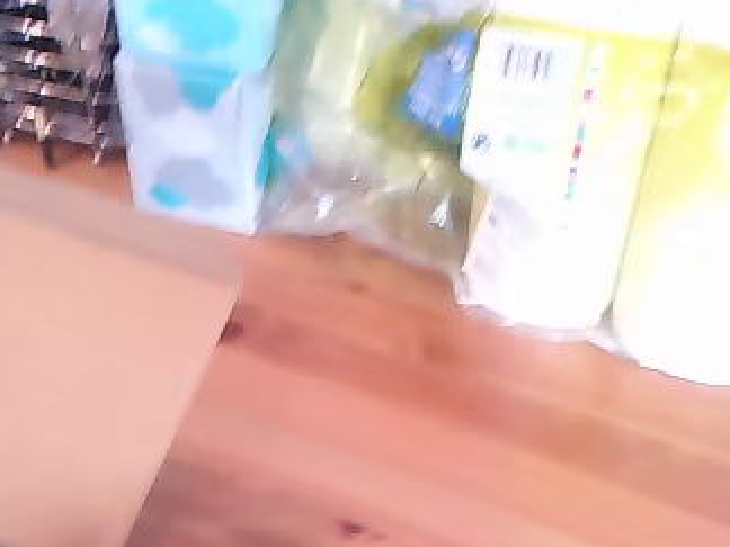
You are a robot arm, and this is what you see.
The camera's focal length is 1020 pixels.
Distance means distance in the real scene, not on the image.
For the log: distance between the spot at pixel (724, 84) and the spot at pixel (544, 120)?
About 94 mm
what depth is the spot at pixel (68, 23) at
About 842 mm
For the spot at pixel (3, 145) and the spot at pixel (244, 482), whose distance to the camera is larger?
The spot at pixel (3, 145)
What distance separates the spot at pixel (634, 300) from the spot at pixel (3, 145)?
About 552 mm
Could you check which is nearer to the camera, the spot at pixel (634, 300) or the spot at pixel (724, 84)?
The spot at pixel (724, 84)
